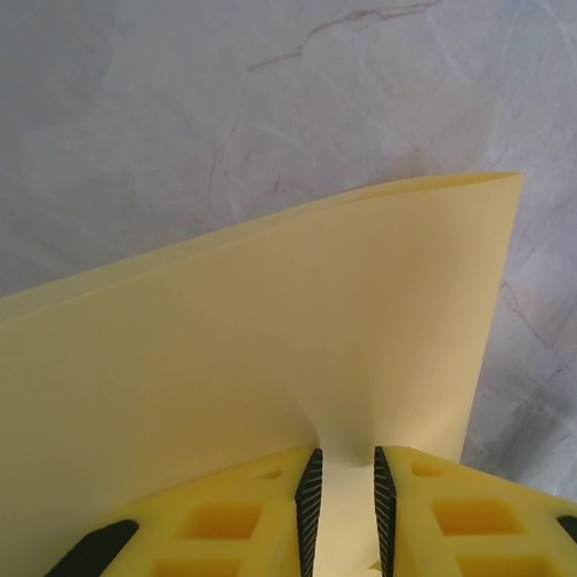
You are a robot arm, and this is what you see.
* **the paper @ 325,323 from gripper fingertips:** 3.4 centimeters
